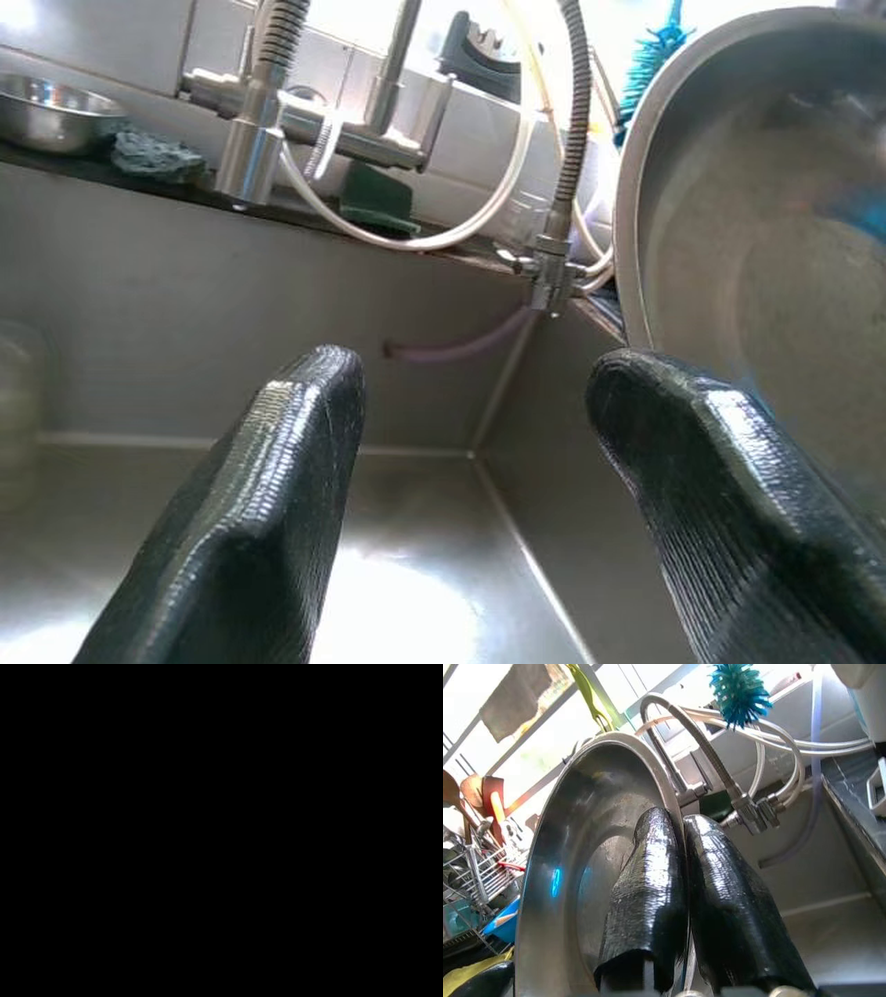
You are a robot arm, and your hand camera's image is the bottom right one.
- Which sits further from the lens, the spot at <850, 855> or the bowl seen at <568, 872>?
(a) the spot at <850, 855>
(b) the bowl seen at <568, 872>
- (a)
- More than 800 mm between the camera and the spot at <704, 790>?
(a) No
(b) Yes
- (a)
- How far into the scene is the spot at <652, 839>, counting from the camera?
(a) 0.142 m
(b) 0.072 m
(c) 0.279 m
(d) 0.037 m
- (b)
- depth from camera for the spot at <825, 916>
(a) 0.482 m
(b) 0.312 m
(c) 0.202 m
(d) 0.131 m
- (a)
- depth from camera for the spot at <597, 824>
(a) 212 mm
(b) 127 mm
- (a)
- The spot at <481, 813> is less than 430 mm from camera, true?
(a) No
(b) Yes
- (a)
